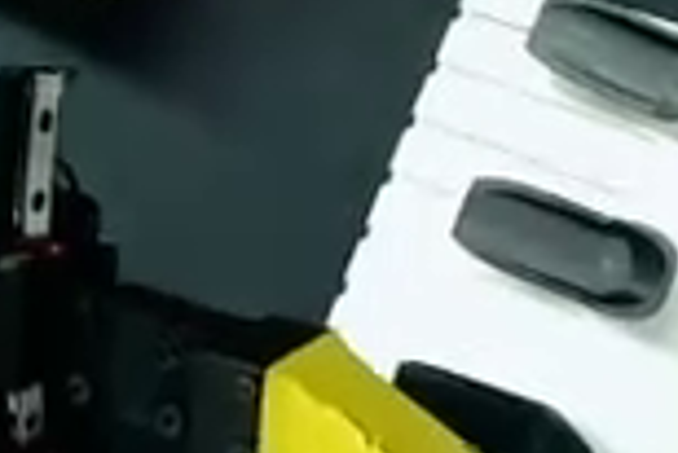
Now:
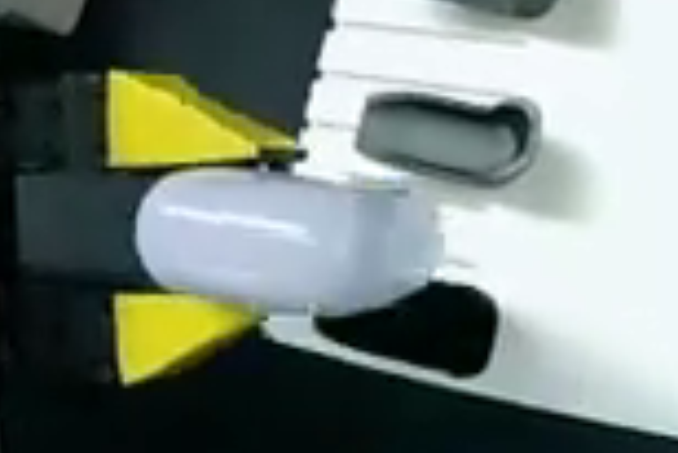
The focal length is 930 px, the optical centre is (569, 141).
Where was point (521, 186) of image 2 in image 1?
[635, 315]
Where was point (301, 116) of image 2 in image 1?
[385, 165]
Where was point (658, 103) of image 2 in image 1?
out of view
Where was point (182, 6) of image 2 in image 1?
out of view
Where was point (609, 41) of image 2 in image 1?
out of view
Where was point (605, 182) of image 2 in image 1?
out of view
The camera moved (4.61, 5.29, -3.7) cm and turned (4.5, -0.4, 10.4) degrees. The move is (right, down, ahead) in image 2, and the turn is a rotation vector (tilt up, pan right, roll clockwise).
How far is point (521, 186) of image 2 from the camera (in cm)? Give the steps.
Same point in image 1: (635, 315)
Lens distortion: small
With the camera's turn undone = (635, 315) rotated by (-4.5, 0.4, -10.4) degrees = (680, 376)
Disparity in y = 376 - 186 = 190 px
Pixels from centre = 376 - 141 = 235 px
Depth = (focal length × move down - pixels from centre × move ahead) / disparity = (930 × 5.29 - 235 × (-3.7)) / 190 = (4919.7 - (-869.5)) / 190 = 5789.2 / 190 = 30.5 cm
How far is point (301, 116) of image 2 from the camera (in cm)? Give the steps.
Same point in image 1: (385, 165)
Lens distortion: too large to triangulate
Depth ≈ 35.0 cm
